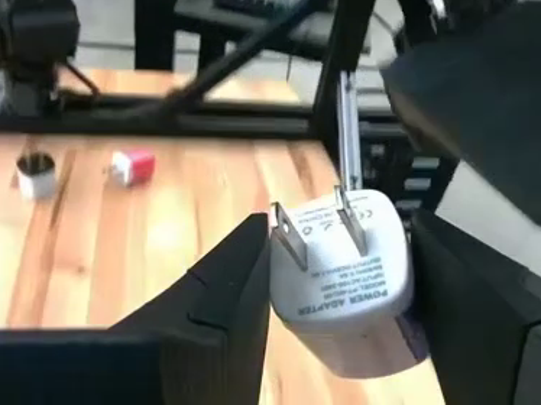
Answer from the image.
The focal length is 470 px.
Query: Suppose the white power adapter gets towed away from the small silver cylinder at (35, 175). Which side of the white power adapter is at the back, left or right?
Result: Left
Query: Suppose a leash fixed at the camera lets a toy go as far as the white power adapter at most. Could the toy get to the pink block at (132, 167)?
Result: No
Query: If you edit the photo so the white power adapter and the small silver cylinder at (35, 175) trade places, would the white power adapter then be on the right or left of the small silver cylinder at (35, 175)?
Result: Left
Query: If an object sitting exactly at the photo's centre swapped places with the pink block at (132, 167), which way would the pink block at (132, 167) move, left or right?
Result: Right
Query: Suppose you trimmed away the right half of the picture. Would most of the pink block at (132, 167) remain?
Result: Yes
